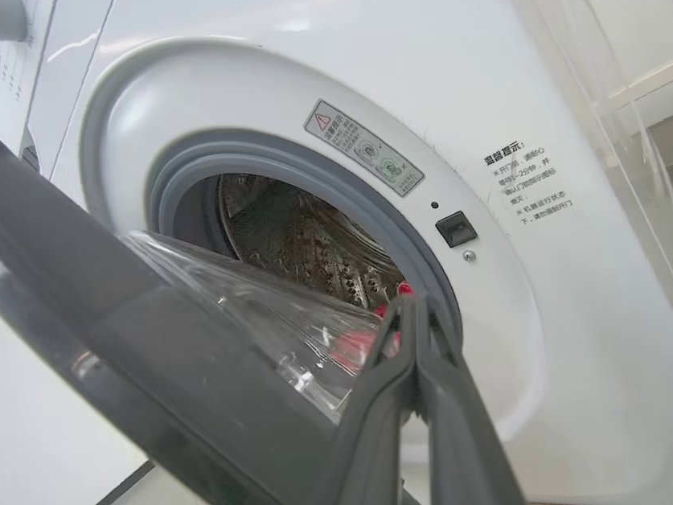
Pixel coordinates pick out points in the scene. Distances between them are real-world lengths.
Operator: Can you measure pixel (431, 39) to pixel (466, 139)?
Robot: Straight line: 0.051 m.
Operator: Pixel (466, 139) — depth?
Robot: Somewhere near 0.206 m.
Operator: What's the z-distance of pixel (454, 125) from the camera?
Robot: 0.206 m.
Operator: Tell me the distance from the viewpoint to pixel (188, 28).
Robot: Approximately 0.262 m.
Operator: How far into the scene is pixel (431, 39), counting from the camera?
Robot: Estimated at 0.190 m.
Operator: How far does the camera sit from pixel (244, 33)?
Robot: Approximately 0.243 m.
